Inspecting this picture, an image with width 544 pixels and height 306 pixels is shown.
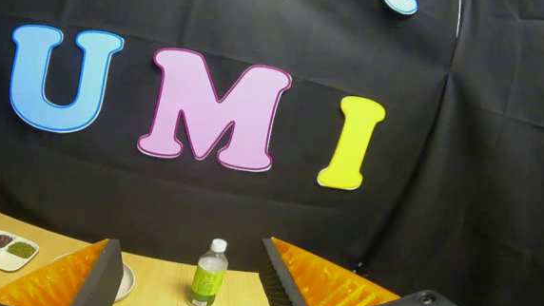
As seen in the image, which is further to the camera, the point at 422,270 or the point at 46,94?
the point at 422,270

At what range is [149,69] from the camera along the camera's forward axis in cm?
70.1

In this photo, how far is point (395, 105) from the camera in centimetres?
91.1

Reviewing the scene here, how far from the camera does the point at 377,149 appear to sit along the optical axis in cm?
93.1

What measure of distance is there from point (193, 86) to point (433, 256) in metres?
1.011

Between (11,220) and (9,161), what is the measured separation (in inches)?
8.38

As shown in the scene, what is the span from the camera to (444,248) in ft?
3.016

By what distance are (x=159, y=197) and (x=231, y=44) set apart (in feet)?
1.646

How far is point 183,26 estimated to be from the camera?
69.4 cm

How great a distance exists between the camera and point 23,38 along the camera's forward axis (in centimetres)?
57.8

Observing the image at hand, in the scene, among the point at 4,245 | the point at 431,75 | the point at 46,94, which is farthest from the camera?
the point at 431,75

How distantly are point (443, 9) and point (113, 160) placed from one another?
1.223 m

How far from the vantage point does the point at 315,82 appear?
822mm

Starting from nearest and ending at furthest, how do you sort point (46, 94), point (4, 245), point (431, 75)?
point (4, 245) < point (46, 94) < point (431, 75)

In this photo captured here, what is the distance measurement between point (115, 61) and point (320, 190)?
697 millimetres

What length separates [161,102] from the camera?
72.6 cm

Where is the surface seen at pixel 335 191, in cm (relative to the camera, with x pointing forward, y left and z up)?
(92.8, -19.4, -13.4)

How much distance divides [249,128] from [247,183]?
0.570 feet

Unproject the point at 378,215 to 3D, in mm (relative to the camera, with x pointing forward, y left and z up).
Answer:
(1006, -368, -244)

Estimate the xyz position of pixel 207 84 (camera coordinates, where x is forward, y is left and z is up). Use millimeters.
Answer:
(745, 156, 196)

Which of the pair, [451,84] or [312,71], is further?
[451,84]

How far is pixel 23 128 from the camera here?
0.647 meters

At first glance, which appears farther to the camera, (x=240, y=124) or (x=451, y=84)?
(x=451, y=84)
